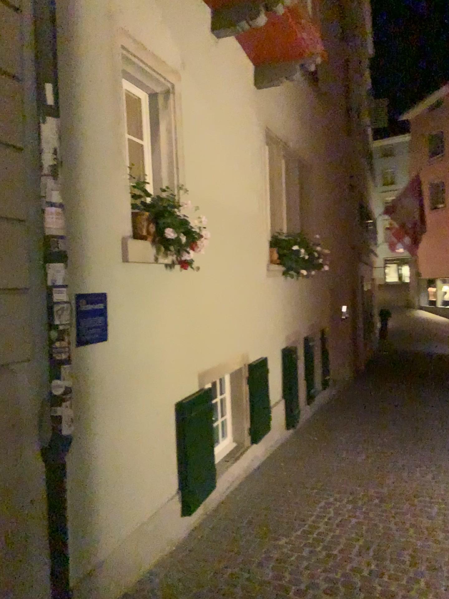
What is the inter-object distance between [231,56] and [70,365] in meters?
3.64

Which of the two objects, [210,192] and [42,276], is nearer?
[42,276]

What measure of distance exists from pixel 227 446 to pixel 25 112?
3550mm

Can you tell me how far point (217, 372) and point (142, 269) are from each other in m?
1.61

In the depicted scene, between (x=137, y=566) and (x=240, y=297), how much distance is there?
102 inches

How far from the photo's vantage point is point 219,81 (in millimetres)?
4531

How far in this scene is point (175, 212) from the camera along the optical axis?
3.24m

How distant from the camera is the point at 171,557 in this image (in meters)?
3.31

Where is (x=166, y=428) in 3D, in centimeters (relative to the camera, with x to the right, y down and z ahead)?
(-40, 93, 344)

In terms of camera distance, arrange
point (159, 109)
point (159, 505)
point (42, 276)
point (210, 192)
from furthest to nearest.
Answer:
point (210, 192)
point (159, 109)
point (159, 505)
point (42, 276)

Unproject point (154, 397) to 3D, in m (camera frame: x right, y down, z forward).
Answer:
(-0.46, 0.69, 3.30)

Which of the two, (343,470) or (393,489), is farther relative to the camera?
(343,470)

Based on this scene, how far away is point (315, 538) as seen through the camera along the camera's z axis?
3.57 metres

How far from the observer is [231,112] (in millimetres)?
4809

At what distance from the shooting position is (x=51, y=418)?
2.35 metres

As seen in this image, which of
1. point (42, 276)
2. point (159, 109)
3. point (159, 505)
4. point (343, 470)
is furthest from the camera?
point (343, 470)

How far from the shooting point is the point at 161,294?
341cm

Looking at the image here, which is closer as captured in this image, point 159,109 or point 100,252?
point 100,252

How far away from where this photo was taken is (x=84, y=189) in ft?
8.79

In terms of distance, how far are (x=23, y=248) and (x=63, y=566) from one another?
1537 mm

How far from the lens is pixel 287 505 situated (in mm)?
4129

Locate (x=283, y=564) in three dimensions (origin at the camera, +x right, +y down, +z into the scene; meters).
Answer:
(0.38, 1.74, 3.22)

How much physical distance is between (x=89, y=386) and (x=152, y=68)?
2169mm
